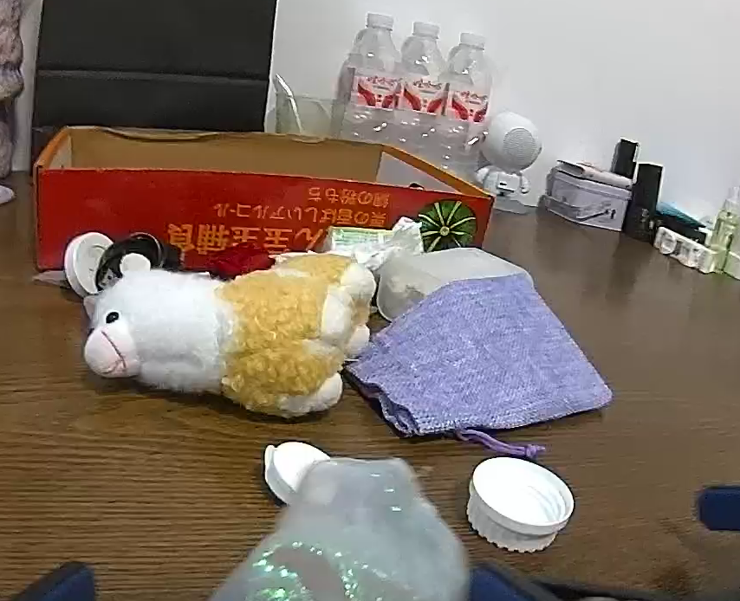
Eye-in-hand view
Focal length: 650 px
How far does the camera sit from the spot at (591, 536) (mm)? 239
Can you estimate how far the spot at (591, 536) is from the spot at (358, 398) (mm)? 127
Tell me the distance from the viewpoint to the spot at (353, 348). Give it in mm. 317
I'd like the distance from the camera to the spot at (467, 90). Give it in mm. 808
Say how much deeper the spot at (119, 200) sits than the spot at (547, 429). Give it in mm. 83
